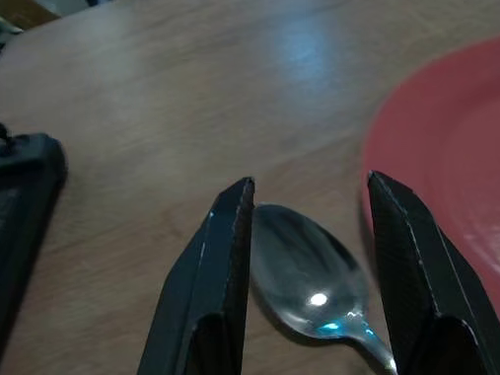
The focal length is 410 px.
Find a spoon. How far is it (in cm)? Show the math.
Position in the image: (306, 275)
Edge pixels: (289, 327), (355, 261)
Size in the image = √((355 - 289)² + (327 - 261)²) = 93 px
Real size ≈ 3.7 cm
Depth = focal length · real size / size in the image = 410 · 3.7 / 93 = 16.3 cm
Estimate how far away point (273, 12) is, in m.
0.406
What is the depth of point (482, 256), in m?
0.163
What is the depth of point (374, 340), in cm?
15.2
